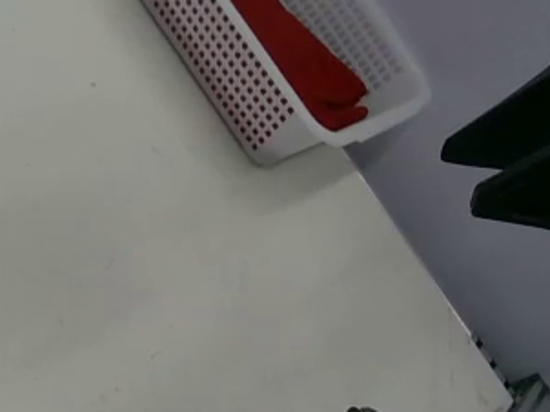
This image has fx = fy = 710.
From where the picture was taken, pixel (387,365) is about 0.73 metres away.
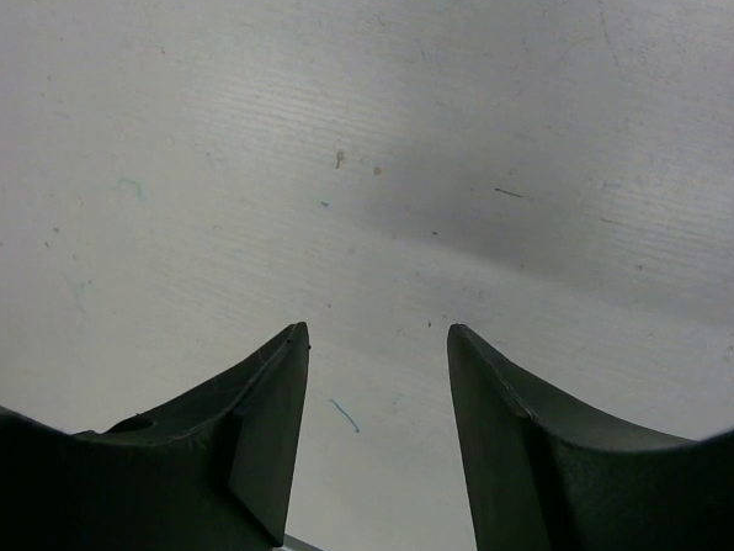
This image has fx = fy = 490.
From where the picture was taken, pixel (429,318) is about 0.20 metres away.
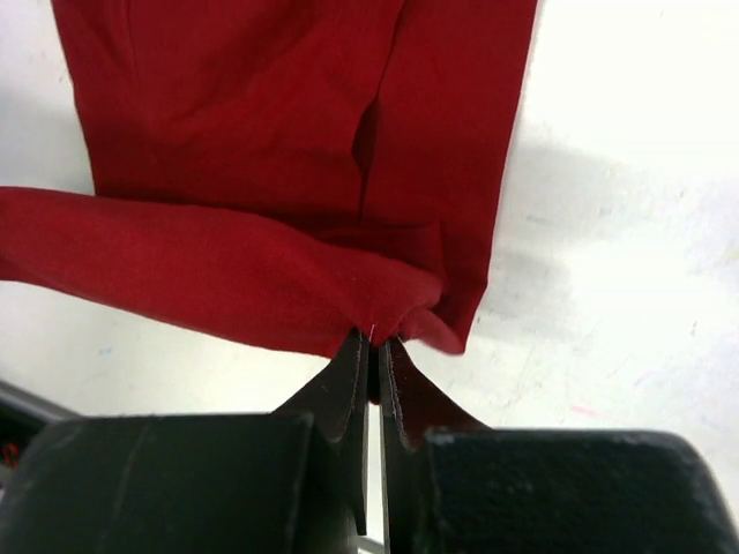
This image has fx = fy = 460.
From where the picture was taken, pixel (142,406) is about 0.38 metres away.
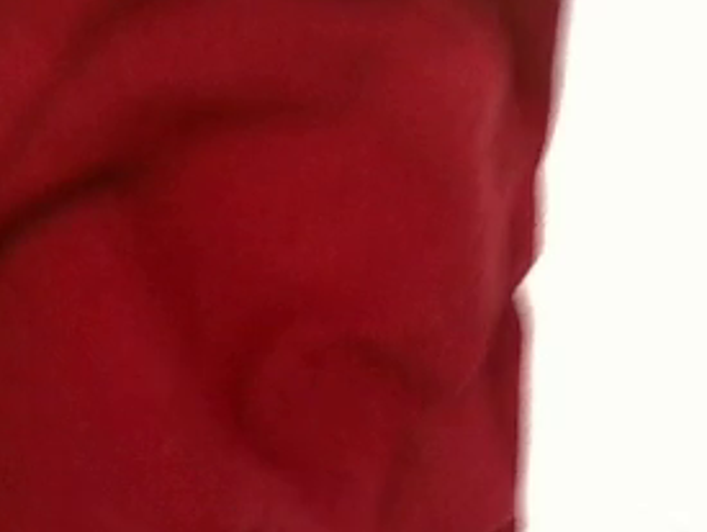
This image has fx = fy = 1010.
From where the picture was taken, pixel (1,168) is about 0.23 metres away.
